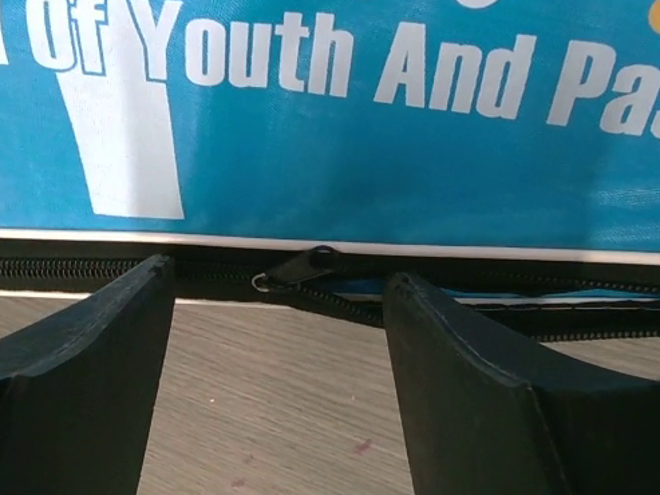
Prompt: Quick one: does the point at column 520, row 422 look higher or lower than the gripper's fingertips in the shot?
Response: Lower.

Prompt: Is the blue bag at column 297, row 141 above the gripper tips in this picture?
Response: Yes.

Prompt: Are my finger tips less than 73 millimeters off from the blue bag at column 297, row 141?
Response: Yes.

